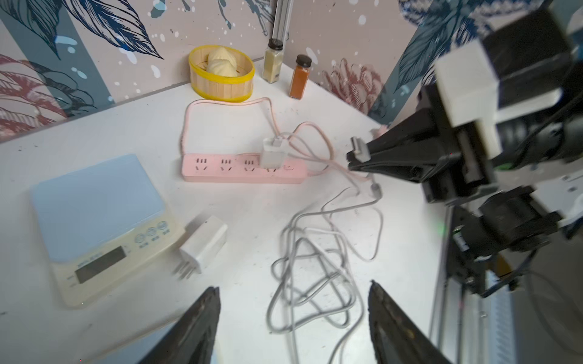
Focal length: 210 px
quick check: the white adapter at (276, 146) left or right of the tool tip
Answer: left
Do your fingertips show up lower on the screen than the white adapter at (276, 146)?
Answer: yes
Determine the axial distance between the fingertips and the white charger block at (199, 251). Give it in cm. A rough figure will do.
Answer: ~13 centimeters
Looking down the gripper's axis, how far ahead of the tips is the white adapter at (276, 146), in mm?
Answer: ~272 millimeters
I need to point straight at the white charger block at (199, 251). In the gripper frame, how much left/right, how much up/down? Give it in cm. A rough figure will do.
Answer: left 11 centimeters and down 10 centimeters
